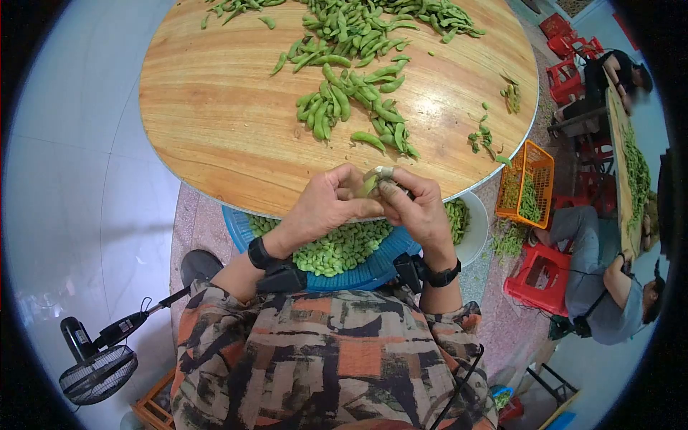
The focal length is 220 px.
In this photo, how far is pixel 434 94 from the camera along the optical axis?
32.8 centimetres

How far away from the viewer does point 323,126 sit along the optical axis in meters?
0.323

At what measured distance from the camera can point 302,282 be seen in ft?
0.903

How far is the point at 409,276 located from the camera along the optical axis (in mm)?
319

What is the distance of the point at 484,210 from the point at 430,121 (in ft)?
1.893

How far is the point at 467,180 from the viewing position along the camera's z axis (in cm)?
33.1

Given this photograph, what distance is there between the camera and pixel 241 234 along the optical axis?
0.390m

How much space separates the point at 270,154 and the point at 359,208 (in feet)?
0.588

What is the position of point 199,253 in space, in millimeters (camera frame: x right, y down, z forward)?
(-888, 300, 1158)

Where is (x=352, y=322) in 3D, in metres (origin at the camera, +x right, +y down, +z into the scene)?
(0.016, 0.160, 0.273)

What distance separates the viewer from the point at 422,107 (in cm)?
32.9

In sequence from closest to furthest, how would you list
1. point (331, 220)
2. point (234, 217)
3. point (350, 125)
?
point (331, 220)
point (350, 125)
point (234, 217)

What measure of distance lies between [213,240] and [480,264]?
158.1cm

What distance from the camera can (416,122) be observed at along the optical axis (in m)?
0.331

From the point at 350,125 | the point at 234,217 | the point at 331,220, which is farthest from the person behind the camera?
the point at 234,217

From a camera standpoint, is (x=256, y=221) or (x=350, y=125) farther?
(x=256, y=221)

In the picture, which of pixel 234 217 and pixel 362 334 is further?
pixel 234 217

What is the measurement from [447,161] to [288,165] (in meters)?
0.261

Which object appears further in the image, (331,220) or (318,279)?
(318,279)

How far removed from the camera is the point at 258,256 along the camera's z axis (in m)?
0.273

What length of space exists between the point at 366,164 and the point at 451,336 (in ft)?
0.989

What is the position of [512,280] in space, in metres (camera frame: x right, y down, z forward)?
(1.136, 0.493, 1.059)

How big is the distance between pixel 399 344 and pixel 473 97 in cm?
43.2
